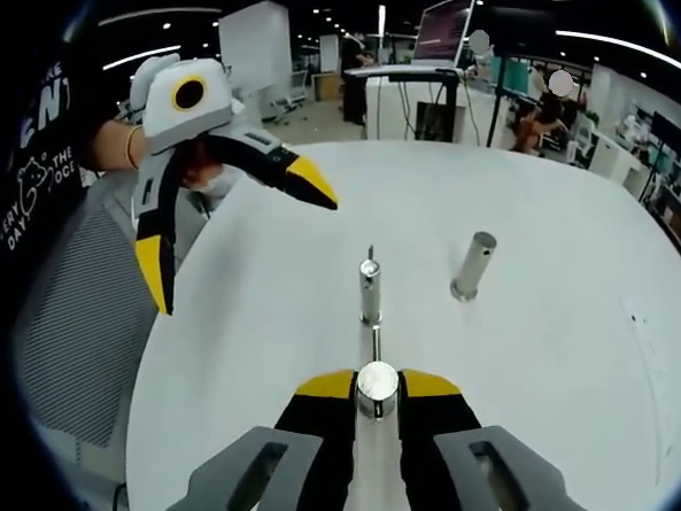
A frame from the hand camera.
Measured from the camera, the point at (234,310) is 21 cm away.
The scene depth at the point at (529,368) is 14 cm.
Along the camera's viewing axis, the point at (234,424) is 14 cm out.
Measured point to point, the point at (399,448) and the point at (529,368) are 12 cm apart.
In this image, the depth of the point at (503,258) is roughly 22 cm.
Measured in 3D, the distance from the point at (234,424) to the point at (472,450) is 17 cm.
